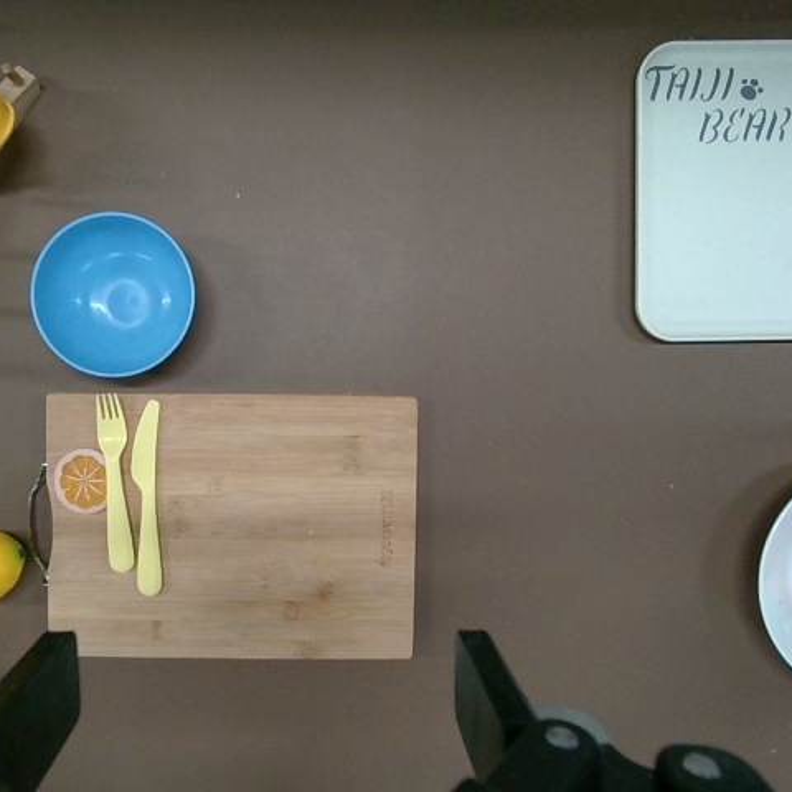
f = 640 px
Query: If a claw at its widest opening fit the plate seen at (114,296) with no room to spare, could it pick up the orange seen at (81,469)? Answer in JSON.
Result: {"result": "yes"}
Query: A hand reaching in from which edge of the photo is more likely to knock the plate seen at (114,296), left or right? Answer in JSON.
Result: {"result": "left"}
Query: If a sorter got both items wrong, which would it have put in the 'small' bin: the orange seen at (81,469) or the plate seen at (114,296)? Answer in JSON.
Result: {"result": "the plate"}
